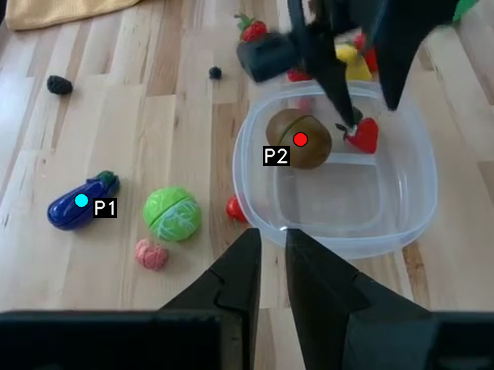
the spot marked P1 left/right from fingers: Left: 0.169 metres
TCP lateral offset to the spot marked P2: Right: 0.037 metres
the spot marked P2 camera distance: 0.315 metres
